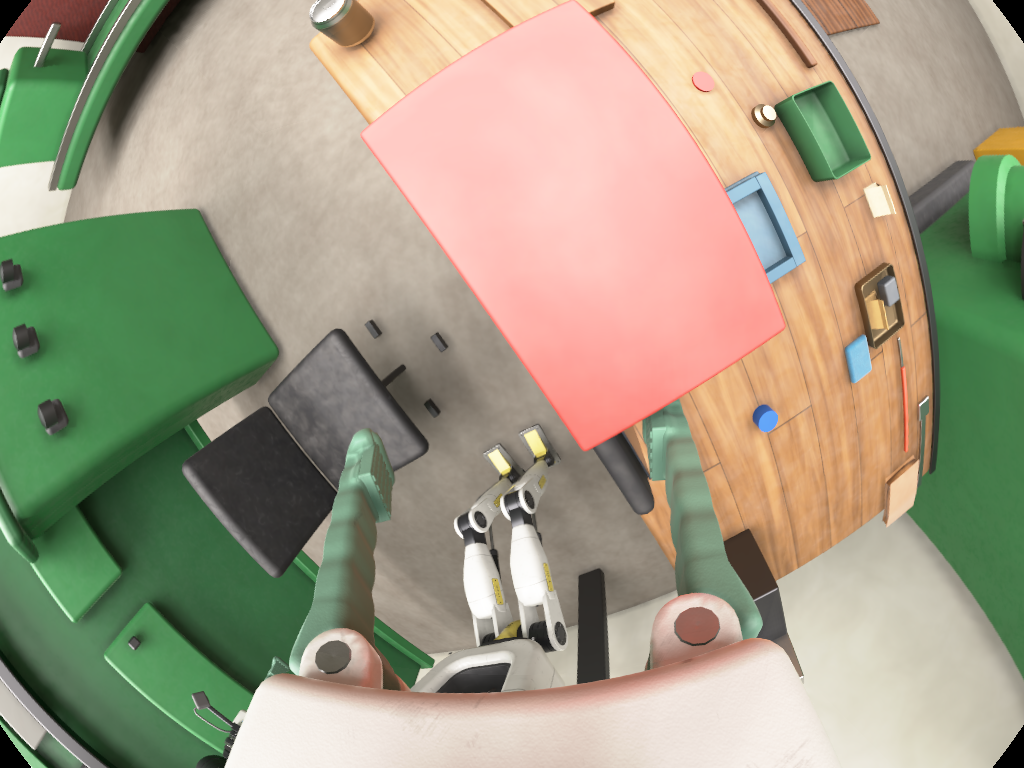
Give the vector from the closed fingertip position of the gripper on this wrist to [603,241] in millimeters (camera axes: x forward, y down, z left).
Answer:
(-65, -70, -29)

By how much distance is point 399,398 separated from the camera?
1687 mm

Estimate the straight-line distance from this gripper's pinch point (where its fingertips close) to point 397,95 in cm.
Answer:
65.5

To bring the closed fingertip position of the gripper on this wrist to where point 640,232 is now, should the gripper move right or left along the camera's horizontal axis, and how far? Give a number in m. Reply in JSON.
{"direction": "right", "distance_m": 0.041}

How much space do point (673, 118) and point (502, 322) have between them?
0.304 feet

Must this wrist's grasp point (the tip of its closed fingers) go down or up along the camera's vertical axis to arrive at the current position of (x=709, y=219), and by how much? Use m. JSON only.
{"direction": "up", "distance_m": 0.079}

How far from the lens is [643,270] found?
0.367 feet

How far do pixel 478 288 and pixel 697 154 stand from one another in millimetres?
88

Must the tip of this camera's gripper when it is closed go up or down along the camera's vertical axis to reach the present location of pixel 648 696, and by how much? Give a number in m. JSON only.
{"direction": "down", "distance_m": 0.021}

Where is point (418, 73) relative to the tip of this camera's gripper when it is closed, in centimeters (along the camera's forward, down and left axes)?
(30.1, -57.0, 16.4)

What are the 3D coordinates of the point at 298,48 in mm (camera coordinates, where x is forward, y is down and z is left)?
(1078, -1672, 1064)

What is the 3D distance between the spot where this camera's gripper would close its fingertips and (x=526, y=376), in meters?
1.394

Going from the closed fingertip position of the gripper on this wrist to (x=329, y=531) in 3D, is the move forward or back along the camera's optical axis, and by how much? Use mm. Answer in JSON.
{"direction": "back", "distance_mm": 68}

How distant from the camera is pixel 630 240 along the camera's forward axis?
0.358 feet

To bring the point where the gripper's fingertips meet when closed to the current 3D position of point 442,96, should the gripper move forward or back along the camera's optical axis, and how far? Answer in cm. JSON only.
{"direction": "back", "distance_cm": 7.8}

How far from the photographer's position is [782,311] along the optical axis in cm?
54.7

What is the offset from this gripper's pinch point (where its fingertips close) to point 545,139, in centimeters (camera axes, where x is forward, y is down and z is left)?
(-7.5, -10.2, -1.1)

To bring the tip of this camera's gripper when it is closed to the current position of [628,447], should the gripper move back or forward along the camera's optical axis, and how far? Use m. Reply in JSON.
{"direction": "forward", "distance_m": 0.249}

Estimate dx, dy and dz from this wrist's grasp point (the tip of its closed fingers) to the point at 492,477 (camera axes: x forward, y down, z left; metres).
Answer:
(1.605, 0.435, 0.096)

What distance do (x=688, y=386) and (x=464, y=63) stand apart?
139mm
